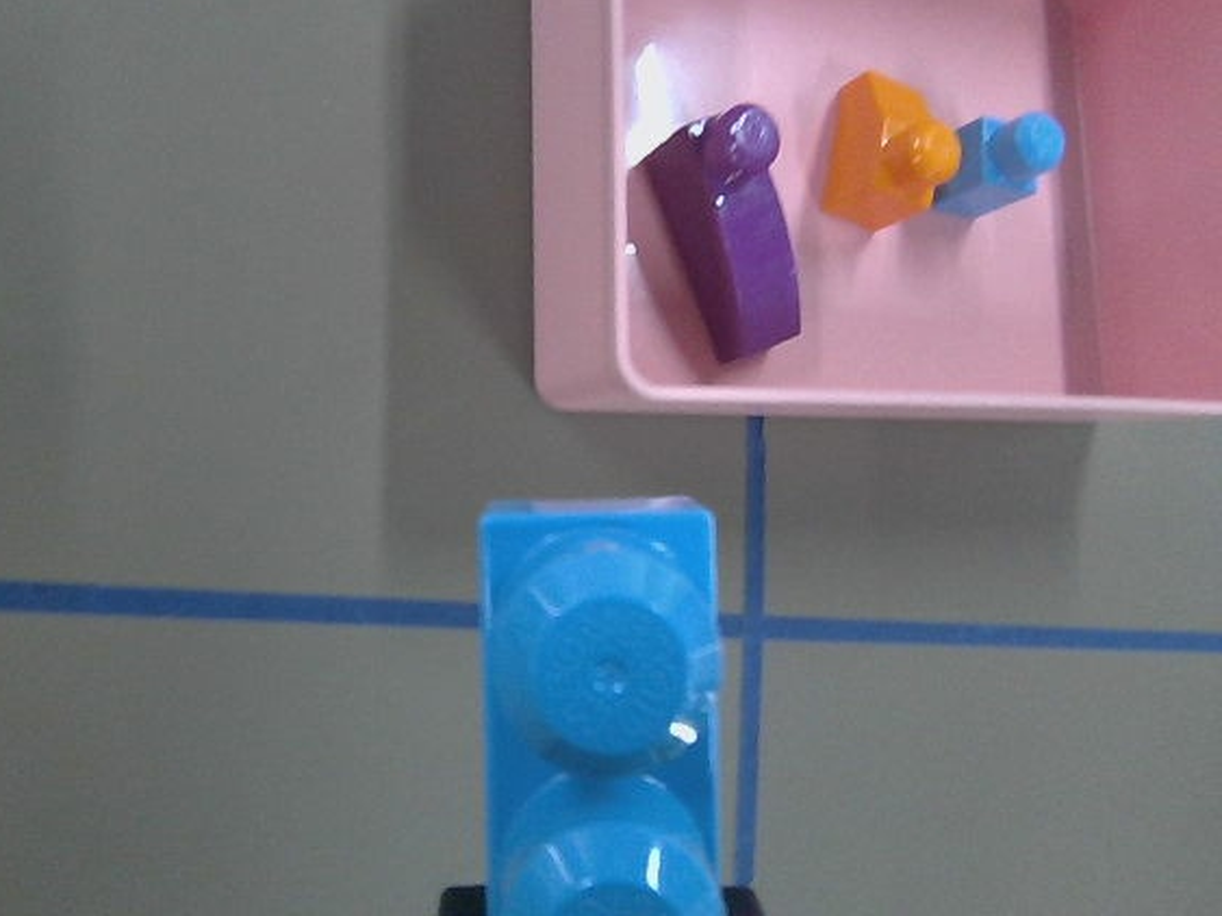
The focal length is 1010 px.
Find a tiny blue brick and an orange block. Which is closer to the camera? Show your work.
Tiny blue brick: at (602, 634), depth ≈ 13.7 cm
Orange block: at (890, 150), depth ≈ 42.7 cm
Compare the depths: 13.7 < 42.7
Answer: tiny blue brick
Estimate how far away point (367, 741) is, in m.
0.368
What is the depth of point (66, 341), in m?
0.352
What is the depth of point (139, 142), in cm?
36.9
